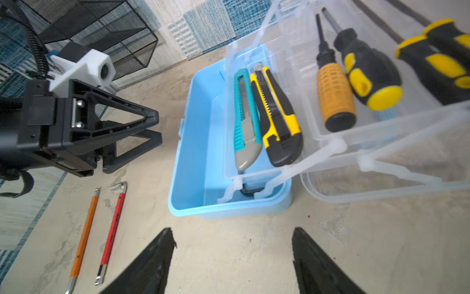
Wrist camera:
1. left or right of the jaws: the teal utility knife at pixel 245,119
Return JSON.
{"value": "right"}
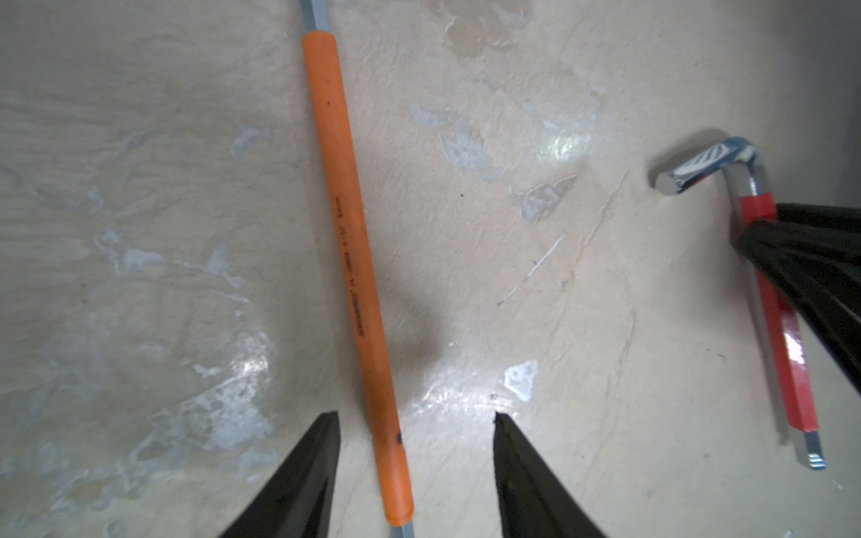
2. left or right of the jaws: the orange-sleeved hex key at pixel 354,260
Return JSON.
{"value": "left"}
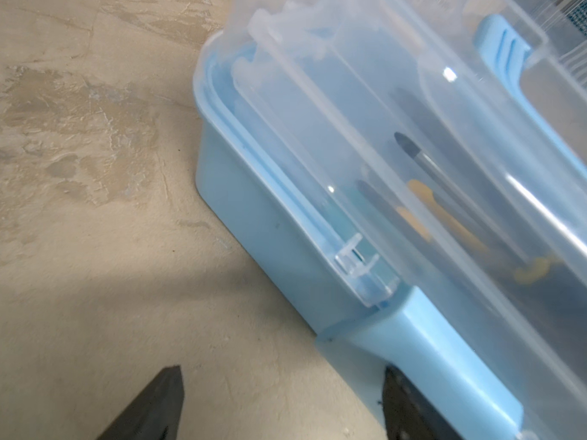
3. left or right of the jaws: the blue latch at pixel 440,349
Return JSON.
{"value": "right"}
